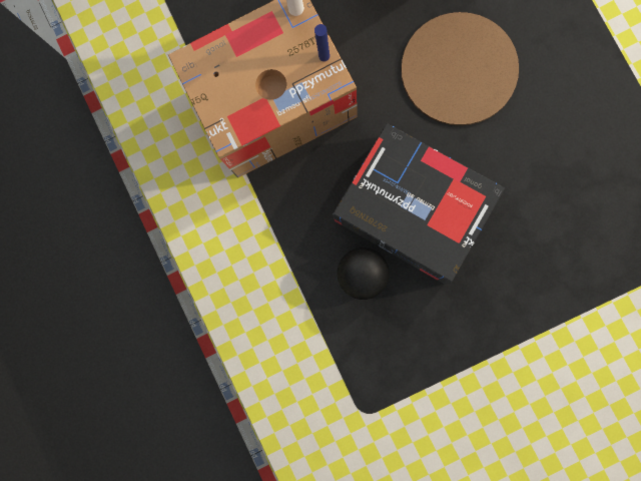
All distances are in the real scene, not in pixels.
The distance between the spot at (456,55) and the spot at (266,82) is 16.1 centimeters.
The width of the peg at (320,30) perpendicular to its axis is 0.8 centimeters.
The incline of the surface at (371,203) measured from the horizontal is 0 deg.
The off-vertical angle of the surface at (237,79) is 90 deg.
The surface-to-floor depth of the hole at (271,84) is 1.2 centimeters.
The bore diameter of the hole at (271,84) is 2.3 centimeters.
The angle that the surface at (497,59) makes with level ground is 0 deg.
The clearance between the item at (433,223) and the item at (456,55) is 3.1 centimeters.
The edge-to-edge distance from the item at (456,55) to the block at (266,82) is 4.5 centimeters.
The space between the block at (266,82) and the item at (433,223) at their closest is 2.8 centimeters.
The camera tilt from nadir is 7 deg.
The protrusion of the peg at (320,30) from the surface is 4.4 centimeters.
